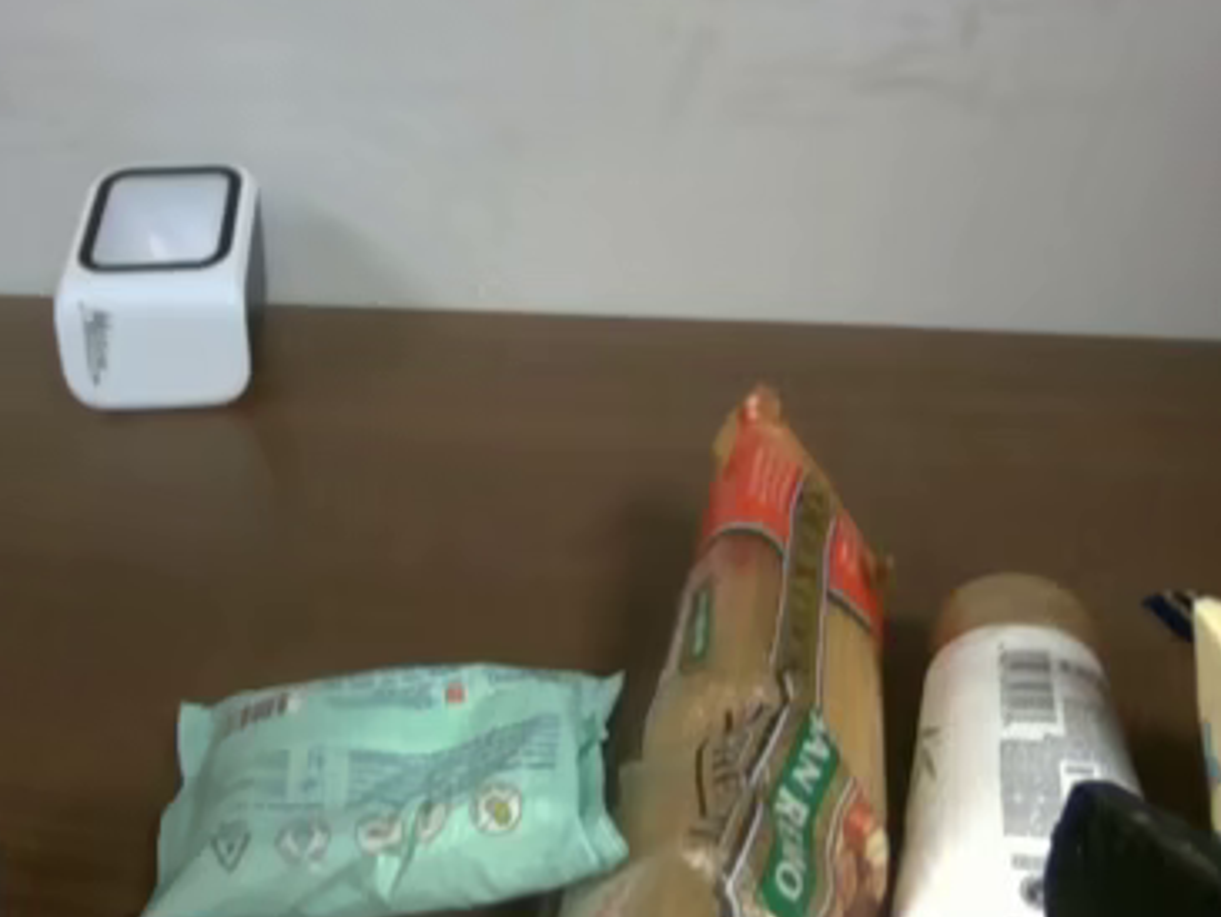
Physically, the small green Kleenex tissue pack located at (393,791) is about 11.8cm in length.
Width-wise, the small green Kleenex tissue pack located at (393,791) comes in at 6.5cm.
